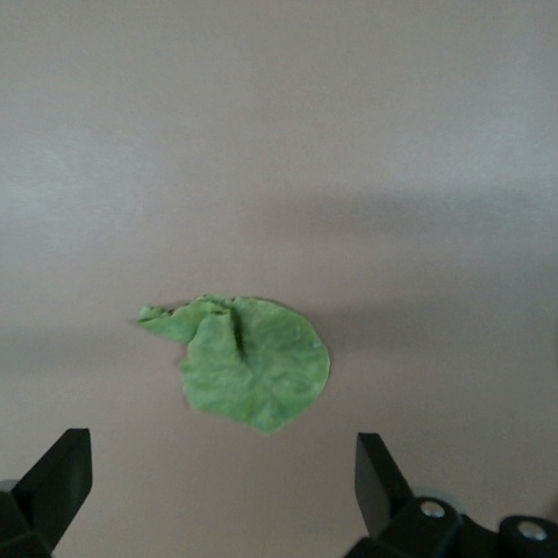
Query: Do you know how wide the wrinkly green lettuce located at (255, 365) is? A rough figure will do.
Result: 10 centimeters.
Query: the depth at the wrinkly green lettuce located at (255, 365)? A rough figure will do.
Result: 35 centimeters.
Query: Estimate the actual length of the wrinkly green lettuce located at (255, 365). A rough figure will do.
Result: 15 centimeters.
